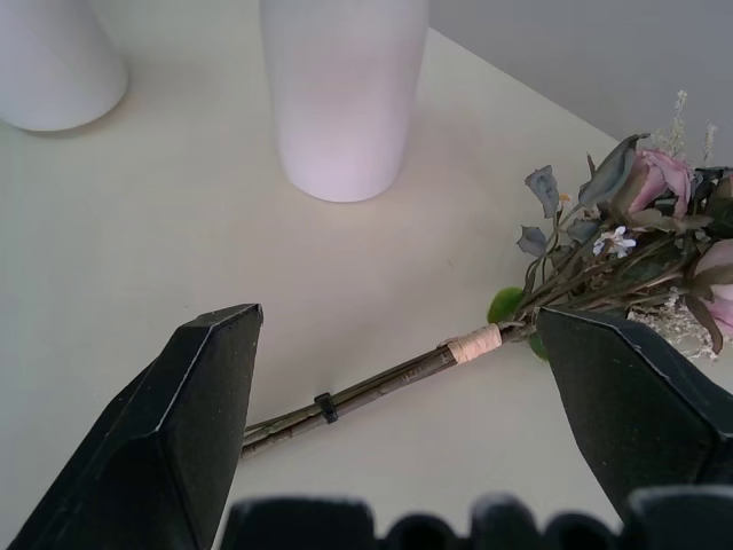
As far as I can tell, the point at [672, 376] is 6.5 centimetres from the camera.
The point at [299, 458] has a depth from the camera of 18.9 centimetres.
The camera sees the point at [424, 377] at a depth of 20.9 centimetres.
As far as I can tell, the point at [191, 403] is 6.4 centimetres from the camera.
Measured from the camera, the point at [372, 99] is 21.4 centimetres away.
The distance of the point at [299, 458] from the point at [372, 99] is about 16.5 centimetres.
